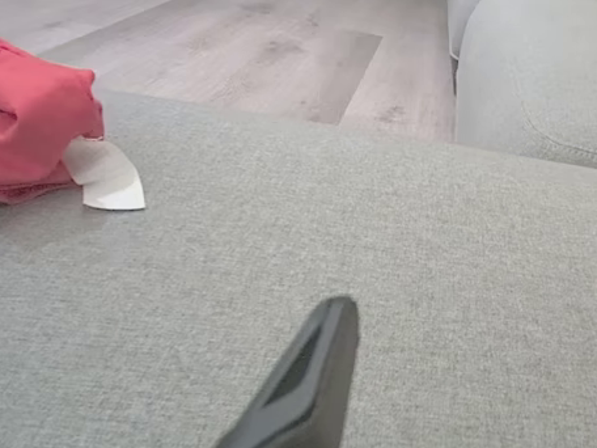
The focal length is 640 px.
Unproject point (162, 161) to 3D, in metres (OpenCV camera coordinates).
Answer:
(-0.069, -0.032, 0.377)

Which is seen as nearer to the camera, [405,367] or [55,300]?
[405,367]

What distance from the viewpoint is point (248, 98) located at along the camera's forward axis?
5.292 ft

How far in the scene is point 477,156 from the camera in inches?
16.94

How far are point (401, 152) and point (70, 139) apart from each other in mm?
198

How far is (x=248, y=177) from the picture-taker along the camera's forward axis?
0.363 metres

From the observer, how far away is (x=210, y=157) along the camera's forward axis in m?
0.386

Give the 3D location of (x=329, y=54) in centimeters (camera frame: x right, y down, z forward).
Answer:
(10.2, -52.1, 205.5)

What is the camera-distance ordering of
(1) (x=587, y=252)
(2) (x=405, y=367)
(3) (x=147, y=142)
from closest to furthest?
(2) (x=405, y=367)
(1) (x=587, y=252)
(3) (x=147, y=142)

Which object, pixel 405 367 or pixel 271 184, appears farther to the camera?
pixel 271 184

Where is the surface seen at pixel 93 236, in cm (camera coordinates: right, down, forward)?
(-8.3, 0.6, 30.1)

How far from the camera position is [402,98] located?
174.0cm

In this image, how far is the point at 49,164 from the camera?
0.314m

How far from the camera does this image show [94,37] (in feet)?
6.350

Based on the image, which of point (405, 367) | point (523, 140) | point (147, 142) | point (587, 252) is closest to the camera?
point (405, 367)

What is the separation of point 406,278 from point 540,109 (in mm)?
486

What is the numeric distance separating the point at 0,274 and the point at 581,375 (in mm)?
224

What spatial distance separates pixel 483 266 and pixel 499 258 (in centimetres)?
1.3

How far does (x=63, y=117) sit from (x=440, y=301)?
6.89 inches

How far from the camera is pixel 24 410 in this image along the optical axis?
0.714 feet

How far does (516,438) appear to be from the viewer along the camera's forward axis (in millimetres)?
200

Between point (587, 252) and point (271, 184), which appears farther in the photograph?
point (271, 184)
